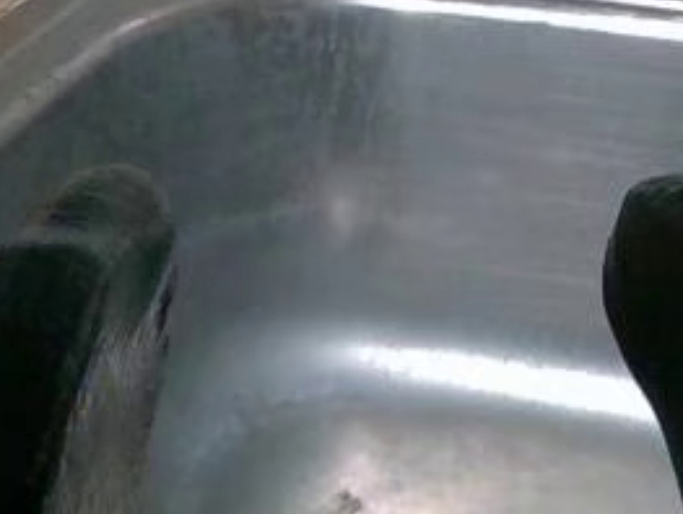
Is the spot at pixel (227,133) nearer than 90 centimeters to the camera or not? Yes
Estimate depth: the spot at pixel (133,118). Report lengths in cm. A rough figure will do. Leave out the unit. 34
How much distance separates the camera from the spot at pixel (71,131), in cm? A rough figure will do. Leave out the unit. 30
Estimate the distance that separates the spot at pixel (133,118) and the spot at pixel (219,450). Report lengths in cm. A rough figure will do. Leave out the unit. 14
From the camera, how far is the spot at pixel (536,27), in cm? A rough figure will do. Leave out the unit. 40
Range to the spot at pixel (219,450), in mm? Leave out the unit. 408
